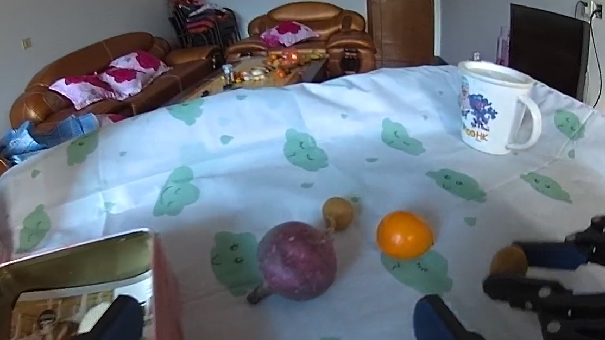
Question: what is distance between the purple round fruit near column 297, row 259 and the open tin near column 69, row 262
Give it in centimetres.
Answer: approx. 16.9 centimetres

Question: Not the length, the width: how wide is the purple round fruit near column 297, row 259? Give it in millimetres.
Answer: approx. 47 millimetres

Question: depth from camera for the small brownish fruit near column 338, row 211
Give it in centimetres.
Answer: approx. 25.5 centimetres

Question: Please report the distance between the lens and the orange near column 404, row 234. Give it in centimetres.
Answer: approx. 21.4 centimetres

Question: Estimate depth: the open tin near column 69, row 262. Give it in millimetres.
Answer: approx. 211 millimetres

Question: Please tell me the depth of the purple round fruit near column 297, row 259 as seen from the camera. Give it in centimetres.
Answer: approx. 18.5 centimetres

